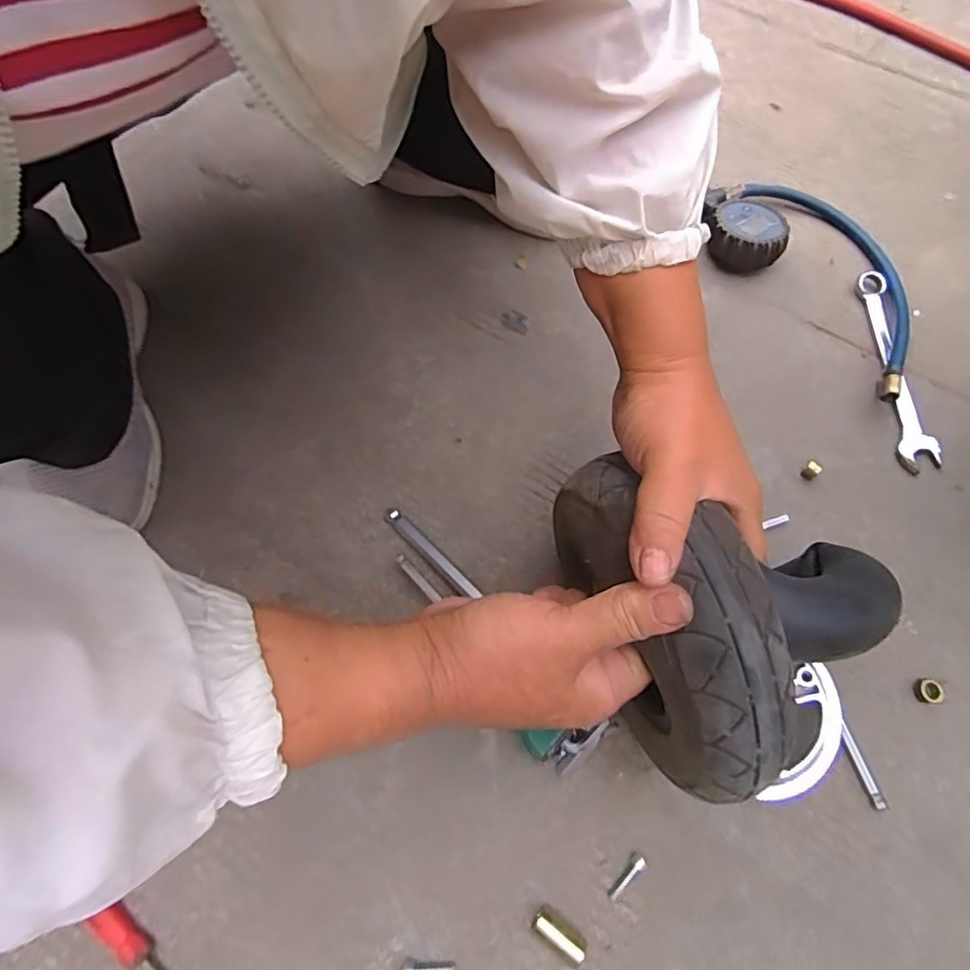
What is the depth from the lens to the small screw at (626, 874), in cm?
35.0
